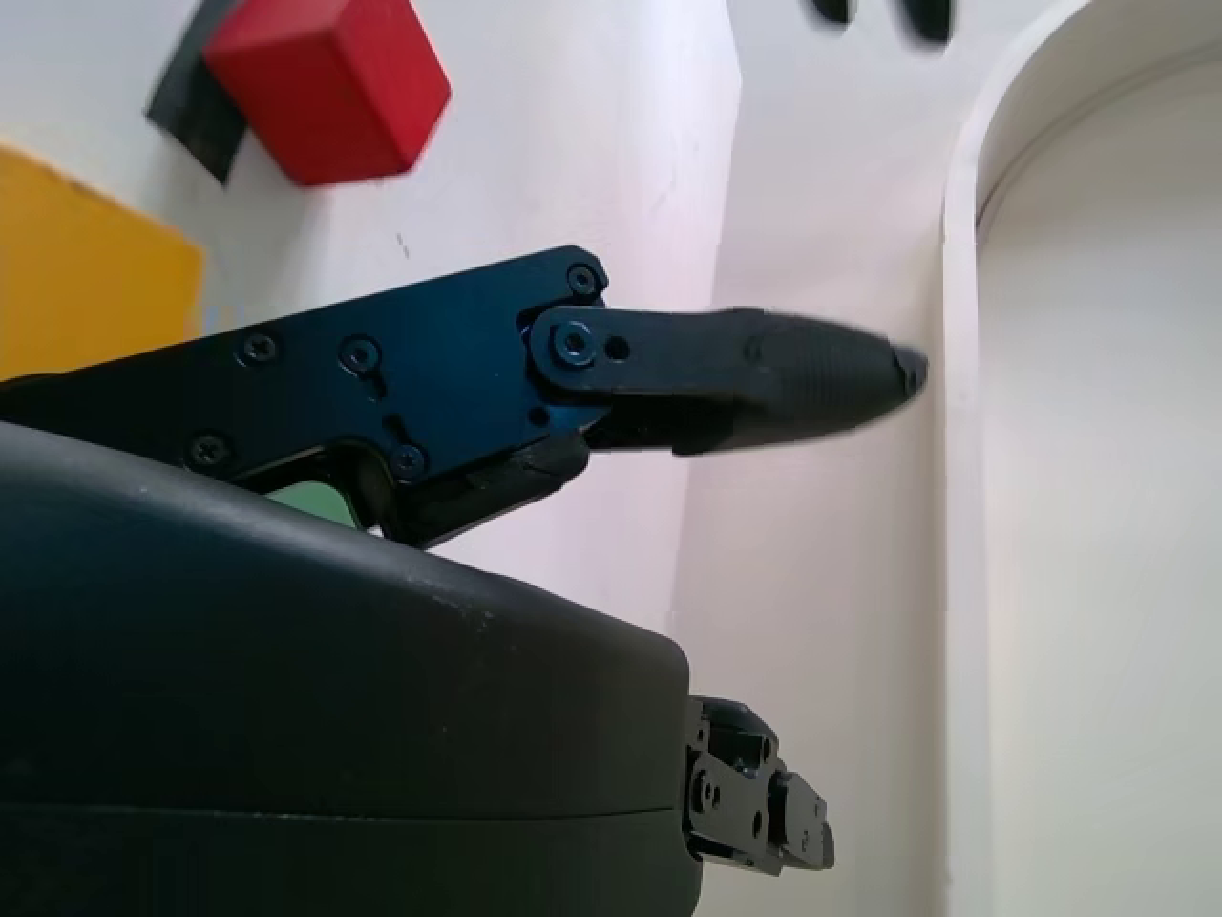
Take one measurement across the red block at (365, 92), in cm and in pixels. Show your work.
Actual size ~ 6.6 cm
Edge pixels: (230, 92), (449, 92)
Size in pixels = 449 - 230 = 219 px
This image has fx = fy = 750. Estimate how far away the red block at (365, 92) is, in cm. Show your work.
Depth = focal length * actual size / size in pixels = 750 * 6.6 / 219 = 22.6 cm
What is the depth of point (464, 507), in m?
0.088
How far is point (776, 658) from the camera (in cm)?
68.5
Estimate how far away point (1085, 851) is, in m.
0.587
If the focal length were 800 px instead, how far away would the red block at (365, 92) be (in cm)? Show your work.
Depth = focal length * actual size / size in pixels = 800 * 6.6 / 219 = 24.1 cm
